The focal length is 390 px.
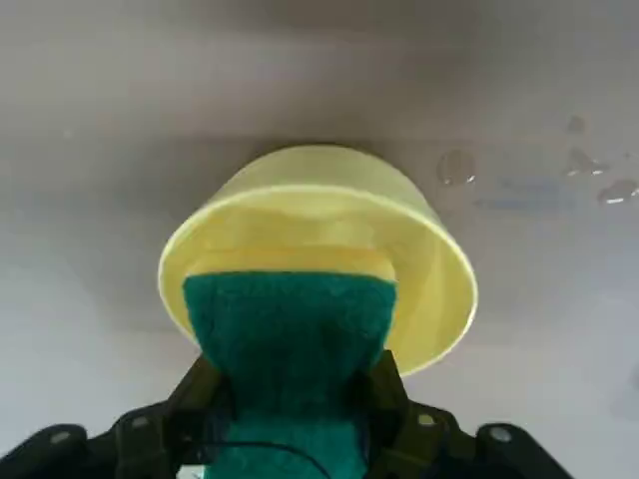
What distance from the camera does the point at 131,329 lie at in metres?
0.247

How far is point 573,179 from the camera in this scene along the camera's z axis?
0.154 meters

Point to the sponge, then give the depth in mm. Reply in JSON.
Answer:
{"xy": [291, 330], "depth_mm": 112}

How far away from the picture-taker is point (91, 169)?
16.3 centimetres

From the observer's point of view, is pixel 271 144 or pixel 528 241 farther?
pixel 528 241

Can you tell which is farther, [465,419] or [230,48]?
[465,419]

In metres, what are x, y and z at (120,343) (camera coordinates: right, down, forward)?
(-0.137, 0.068, 0.259)

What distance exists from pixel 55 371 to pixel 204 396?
259mm

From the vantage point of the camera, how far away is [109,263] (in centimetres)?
20.4

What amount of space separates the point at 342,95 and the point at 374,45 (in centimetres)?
1.9

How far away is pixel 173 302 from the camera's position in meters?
0.148

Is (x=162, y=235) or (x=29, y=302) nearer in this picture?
(x=162, y=235)

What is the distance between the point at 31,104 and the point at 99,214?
53mm

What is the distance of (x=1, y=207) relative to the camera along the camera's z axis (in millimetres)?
181

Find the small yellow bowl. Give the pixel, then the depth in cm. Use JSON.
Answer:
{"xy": [419, 259], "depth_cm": 16.5}

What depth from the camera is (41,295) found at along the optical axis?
227 mm

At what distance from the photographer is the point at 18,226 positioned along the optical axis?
0.619 ft

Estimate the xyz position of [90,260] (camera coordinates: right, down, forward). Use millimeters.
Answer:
(-124, 9, 204)

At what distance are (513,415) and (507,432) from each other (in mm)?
246
